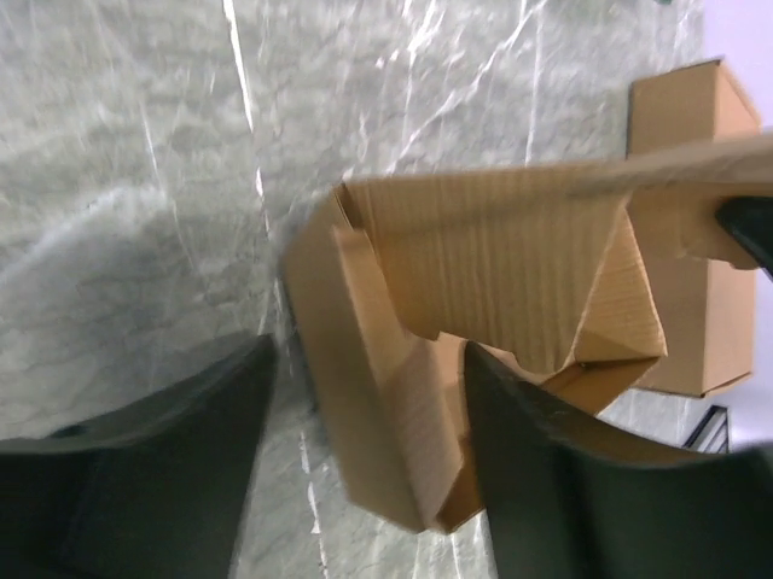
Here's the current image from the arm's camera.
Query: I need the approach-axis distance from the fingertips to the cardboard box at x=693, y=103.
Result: Roughly 26.7 cm.
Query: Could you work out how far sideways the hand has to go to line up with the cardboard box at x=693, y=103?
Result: Roughly 24.3 cm to the right.
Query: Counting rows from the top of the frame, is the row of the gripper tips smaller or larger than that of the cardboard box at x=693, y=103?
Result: The row number is larger for the gripper tips.
